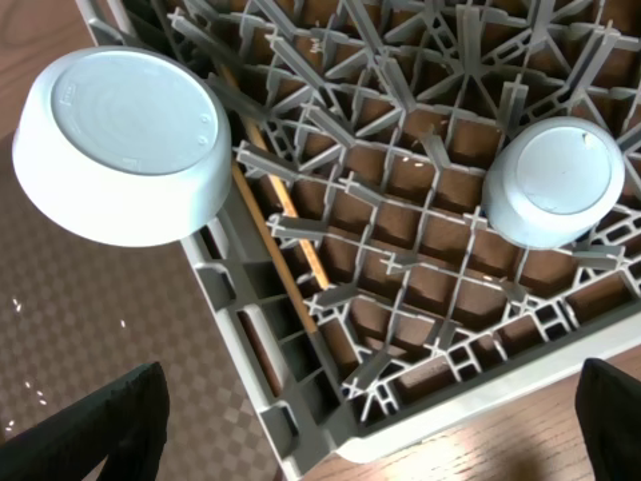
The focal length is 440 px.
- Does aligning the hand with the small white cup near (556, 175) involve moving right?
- Yep.
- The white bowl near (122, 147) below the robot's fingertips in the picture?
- Nope.
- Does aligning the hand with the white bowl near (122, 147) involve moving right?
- Nope.
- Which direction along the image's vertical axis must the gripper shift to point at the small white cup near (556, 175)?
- Up.
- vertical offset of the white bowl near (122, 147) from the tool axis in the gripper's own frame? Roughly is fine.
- 22 millimetres up.
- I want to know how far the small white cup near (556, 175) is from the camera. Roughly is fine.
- Approx. 210 millimetres.
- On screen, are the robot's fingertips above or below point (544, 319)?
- Below.
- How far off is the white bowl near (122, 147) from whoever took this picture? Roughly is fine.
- Approx. 222 millimetres.
